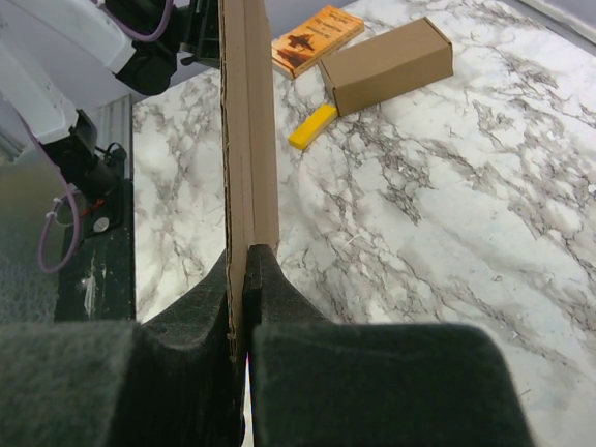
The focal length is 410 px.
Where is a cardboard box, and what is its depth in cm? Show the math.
Pixel: (408, 58)
Endpoints: (326, 88), (449, 42)
Apparent span = √((449 − 326)² + (88 − 42)²) = 131 px
True span ≈ 18.6 cm
Distance = focal length × true span ÷ apparent span = 410 × 18.6 ÷ 131 = 58.2 cm
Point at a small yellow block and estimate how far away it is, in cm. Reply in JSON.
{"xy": [325, 113], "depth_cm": 63.4}
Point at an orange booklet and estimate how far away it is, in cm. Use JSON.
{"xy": [332, 27], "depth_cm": 76.6}
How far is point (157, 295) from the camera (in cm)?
54.7
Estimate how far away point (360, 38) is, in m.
0.749
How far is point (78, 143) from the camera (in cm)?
61.4
